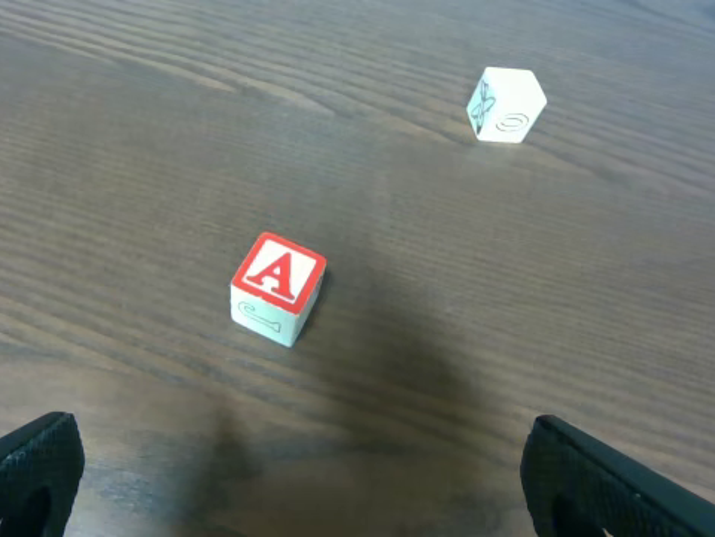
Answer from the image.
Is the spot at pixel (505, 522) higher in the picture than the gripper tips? no
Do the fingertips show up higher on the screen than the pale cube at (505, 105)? no
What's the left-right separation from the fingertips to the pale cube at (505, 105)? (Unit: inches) right: 4.6 inches
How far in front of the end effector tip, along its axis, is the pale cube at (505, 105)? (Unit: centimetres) roughly 21.4 centimetres
